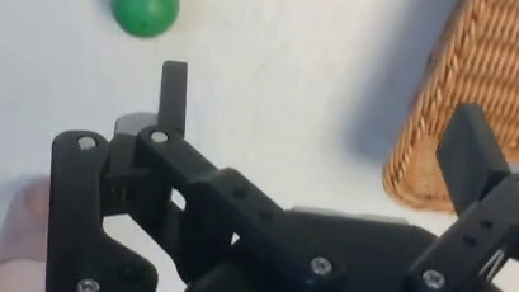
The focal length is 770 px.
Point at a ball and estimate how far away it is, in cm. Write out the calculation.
Pixel: (145, 1)
Opposite edges: (109, 1), (179, 1)
Size in the image = 179 − 109 = 70 px
True size ≈ 4.4 cm
Depth = focal length × true size ÷ size in the image = 770 × 4.4 ÷ 70 = 48.4 cm
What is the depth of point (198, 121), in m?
0.58
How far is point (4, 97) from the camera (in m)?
0.57
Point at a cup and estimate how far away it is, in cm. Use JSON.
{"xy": [20, 252], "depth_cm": 55.3}
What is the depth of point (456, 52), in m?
0.47
